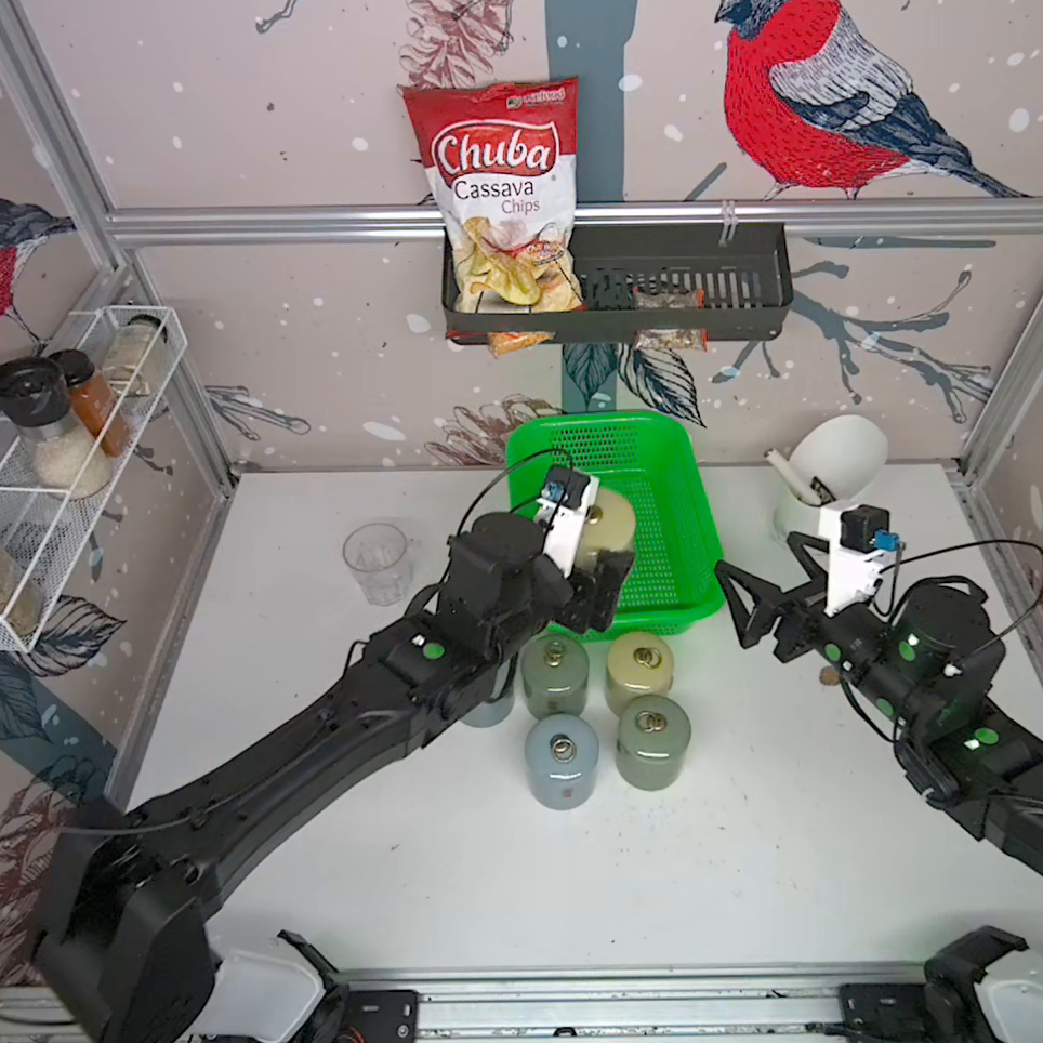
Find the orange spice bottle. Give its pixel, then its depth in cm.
(94, 401), 76.6 cm
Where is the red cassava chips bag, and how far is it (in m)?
(504, 175), 0.834 m
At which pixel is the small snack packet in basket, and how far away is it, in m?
(667, 337), 0.905 m
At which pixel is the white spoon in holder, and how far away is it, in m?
(773, 456), 1.040 m
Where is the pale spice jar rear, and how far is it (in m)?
(136, 352), 0.861 m
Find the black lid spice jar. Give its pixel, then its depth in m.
(34, 392), 0.694 m
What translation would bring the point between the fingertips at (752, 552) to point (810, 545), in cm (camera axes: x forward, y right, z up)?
0.1, 5.5, 0.6
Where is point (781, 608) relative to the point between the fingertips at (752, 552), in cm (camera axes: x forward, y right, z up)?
-8.6, 0.3, -4.5
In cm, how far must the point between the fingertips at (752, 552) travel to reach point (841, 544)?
11.6
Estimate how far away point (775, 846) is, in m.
0.859
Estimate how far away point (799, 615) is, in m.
0.646
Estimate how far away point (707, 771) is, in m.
0.922
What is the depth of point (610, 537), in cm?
74.6
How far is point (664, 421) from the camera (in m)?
1.190
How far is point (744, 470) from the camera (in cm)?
123.5
